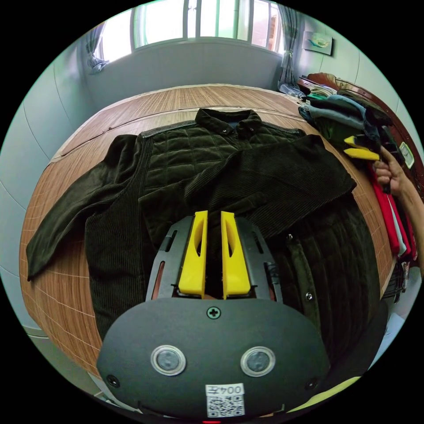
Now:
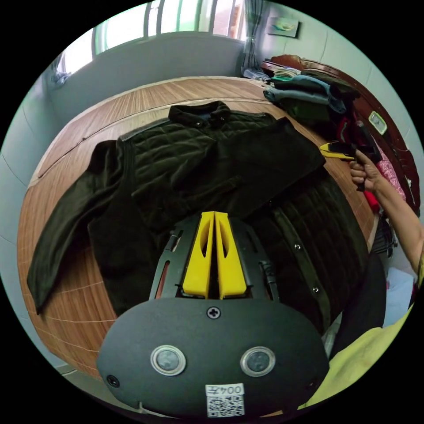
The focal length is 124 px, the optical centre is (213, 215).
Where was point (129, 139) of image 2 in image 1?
[150, 137]
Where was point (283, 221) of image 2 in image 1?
[302, 261]
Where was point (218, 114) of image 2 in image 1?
[248, 123]
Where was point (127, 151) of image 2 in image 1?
[145, 149]
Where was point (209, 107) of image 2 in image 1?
[239, 115]
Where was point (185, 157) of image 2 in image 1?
[203, 166]
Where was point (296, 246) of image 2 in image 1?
[309, 294]
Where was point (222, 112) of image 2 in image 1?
[253, 122]
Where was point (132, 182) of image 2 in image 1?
[141, 183]
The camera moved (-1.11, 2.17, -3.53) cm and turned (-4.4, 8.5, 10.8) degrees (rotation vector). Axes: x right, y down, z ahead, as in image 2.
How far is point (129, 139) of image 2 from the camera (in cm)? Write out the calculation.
In image 1: (150, 137)
Lens distortion: too large to triangulate
Depth ≈ 25.8 cm
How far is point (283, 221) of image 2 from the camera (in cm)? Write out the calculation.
In image 1: (302, 261)
Lens distortion: too large to triangulate
Depth ≈ 20.9 cm
